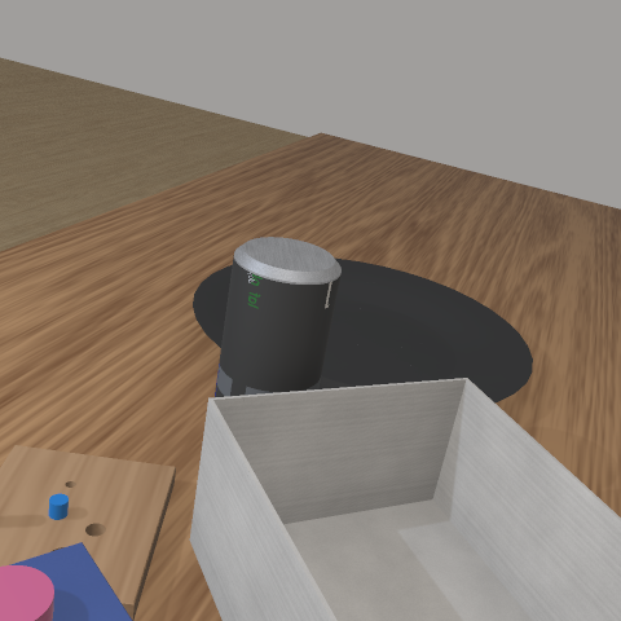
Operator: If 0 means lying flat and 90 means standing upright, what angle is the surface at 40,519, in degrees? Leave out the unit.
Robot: 0
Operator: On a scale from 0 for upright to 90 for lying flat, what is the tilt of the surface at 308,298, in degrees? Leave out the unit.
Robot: 0
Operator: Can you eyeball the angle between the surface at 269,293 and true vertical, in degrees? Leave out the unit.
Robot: 0
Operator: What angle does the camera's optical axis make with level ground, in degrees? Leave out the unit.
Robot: 24
